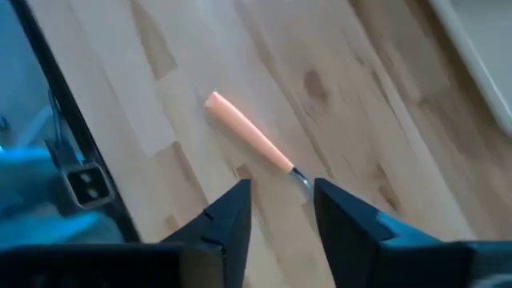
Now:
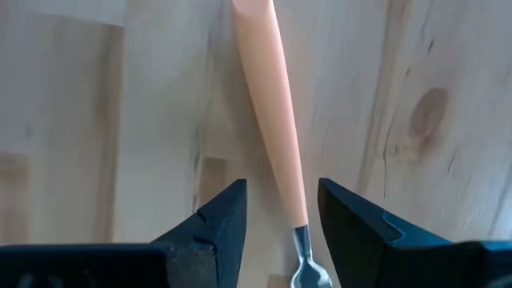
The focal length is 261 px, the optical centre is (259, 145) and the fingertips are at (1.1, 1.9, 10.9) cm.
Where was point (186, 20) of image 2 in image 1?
[196, 123]
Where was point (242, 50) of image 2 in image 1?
[220, 119]
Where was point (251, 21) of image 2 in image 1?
[215, 107]
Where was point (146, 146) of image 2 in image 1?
[210, 179]
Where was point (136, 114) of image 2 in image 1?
[200, 170]
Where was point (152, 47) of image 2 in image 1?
[191, 141]
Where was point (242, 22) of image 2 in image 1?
[212, 109]
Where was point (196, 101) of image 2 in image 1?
[217, 148]
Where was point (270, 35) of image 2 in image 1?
[225, 106]
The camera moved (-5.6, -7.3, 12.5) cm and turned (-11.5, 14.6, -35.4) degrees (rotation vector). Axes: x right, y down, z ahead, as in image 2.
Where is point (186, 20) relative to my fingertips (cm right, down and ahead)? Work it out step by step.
In image 1: (196, 123)
Lens distortion: small
Without the rotation = (196, 123) rotated by (11.5, -14.6, 35.4) degrees = (165, 7)
Parallax in x = 165 − 186 = -21 px
Pixels from centre = 165 − 259 = -94 px
Depth = (focal length × move right − pixels from centre × move ahead) / parallax = (261 × (-5.6) − (-94) × 12.5) / (-21) = (-1461.6 − (-1175)) / (-21) = -286.6 / (-21) = 13.6 cm
Right of the camera = (x − centre x) × depth / focal length = (186 − 259) × 13.6 / 261 = -3.8 cm
Down from the camera = (y − centre y) × depth / focal length = (20 − 145) × 13.6 / 261 = -6.5 cm
Offset = (right, down, depth) − fingertips = (-3.8, -6.5, 13.6) − (1.1, 1.9, 10.9) = (-4.9, -8.4, 2.7) cm
Between the fingers? no
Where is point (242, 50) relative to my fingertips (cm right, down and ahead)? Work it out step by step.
In image 1: (220, 119)
Lens distortion: small
Without the rotation = (220, 119) rotated by (11.5, -14.6, 35.4) degrees = (191, 22)
Parallax in x = 191 − 242 = -51 px
Pixels from centre = 191 − 259 = -68 px
Depth = (focal length × move right − pixels from centre × move ahead) / parallax = (261 × (-5.6) − (-68) × 12.5) / (-51) = (-1461.6 − (-850)) / (-51) = -611.6 / (-51) = 12.0 cm
Right of the camera = (x − centre x) × depth / focal length = (242 − 259) × 12.0 / 261 = -0.8 cm
Down from the camera = (y − centre y) × depth / focal length = (50 − 145) × 12.0 / 261 = -4.4 cm
Offset = (right, down, depth) − fingertips = (-0.8, -4.4, 12.0) − (1.1, 1.9, 10.9) = (-1.9, -6.3, 1.1) cm
Between the fingers? no
